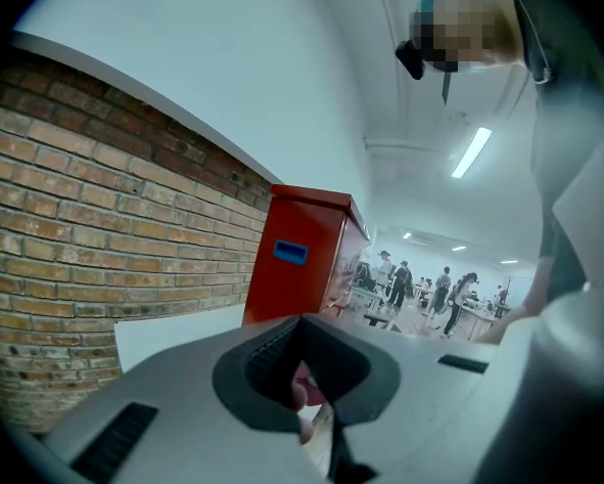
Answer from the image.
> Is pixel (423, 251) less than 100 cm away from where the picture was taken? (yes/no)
no
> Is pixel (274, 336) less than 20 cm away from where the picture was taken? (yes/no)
yes
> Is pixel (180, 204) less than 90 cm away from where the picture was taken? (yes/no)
yes
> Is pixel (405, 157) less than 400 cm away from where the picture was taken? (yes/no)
yes
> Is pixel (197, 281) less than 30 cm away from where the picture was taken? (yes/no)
no
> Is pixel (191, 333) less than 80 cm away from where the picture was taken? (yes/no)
yes
